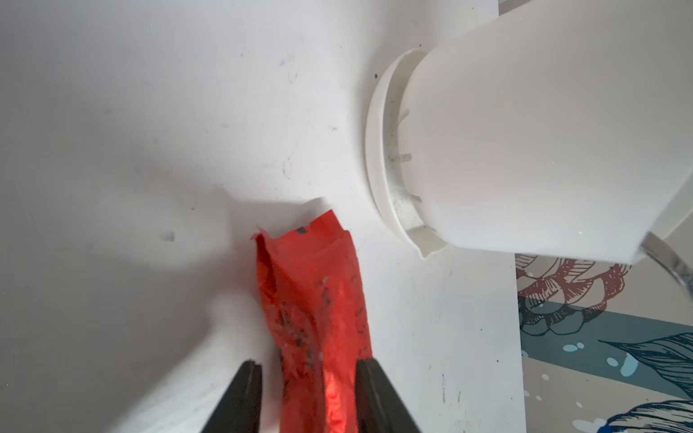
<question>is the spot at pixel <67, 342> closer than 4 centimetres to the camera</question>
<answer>no</answer>
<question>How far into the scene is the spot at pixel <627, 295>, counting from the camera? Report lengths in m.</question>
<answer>0.418 metres</answer>
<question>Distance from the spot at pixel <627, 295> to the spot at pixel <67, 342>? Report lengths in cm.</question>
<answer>54.0 centimetres</answer>
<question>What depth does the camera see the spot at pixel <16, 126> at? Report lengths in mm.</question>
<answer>63 millimetres</answer>
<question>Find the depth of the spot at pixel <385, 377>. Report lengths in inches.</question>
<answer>3.4 inches</answer>
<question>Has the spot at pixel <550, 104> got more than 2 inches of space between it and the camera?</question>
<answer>yes</answer>
